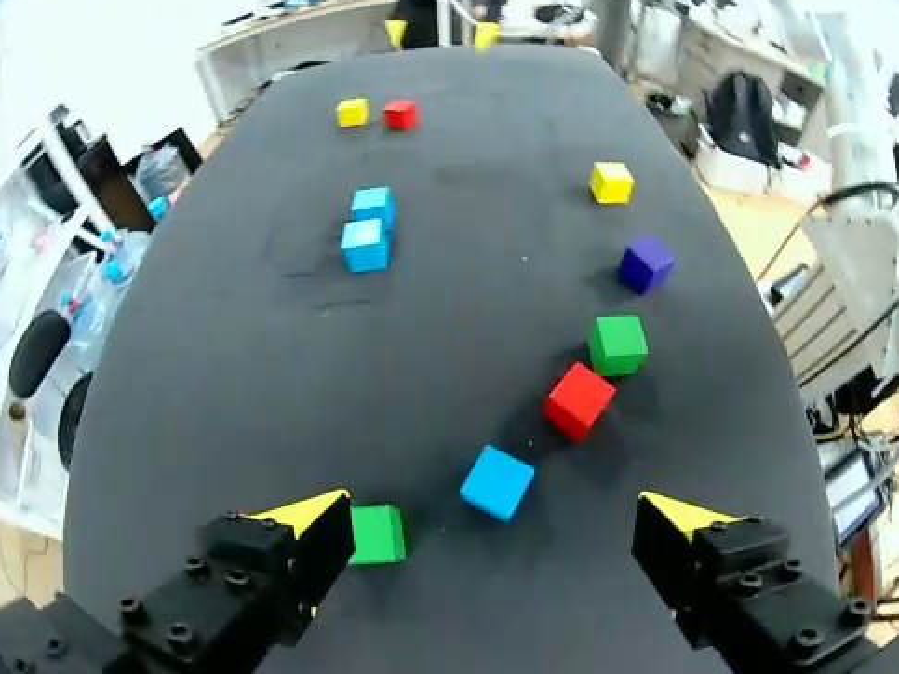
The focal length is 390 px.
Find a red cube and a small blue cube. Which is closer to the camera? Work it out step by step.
Red cube: at (579, 397), depth ~ 22.2 cm
Small blue cube: at (497, 481), depth ~ 19.9 cm
Compare the depths: 19.9 < 22.2
Closer: small blue cube
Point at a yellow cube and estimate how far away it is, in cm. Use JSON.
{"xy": [613, 183], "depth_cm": 32.8}
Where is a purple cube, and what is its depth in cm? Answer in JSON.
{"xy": [646, 263], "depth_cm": 27.3}
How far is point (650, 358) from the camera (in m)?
0.27
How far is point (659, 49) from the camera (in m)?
1.80
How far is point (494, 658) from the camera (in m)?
0.17
